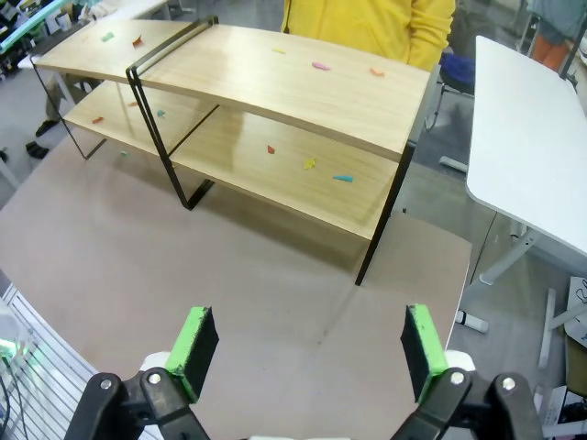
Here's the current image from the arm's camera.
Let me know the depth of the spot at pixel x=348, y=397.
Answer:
49.3 centimetres
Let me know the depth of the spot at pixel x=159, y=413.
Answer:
7.3 centimetres
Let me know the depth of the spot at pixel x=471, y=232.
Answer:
145.3 centimetres
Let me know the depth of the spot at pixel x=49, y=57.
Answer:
56.6 centimetres
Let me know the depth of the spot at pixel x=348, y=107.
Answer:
38.8 centimetres
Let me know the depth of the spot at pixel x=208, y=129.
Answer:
64.9 centimetres
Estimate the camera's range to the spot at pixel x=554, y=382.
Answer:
104.3 centimetres
